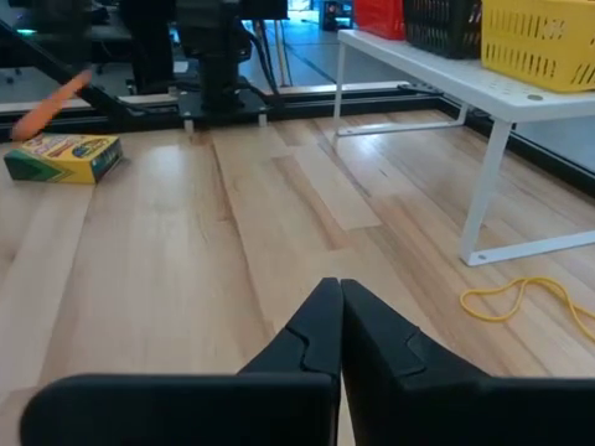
The depth of pixel x=590, y=179 is 437 mm.
Of the pair pixel x=223, y=43 and pixel x=125, y=348, the one farther out is pixel x=223, y=43.
Pixel x=113, y=330 has a depth from the camera of 272 mm.
Checking pixel x=555, y=231 against pixel x=3, y=275, the one with less depth is pixel x=3, y=275.
Along the camera's viewing axis, pixel x=280, y=128 is 599 mm out.
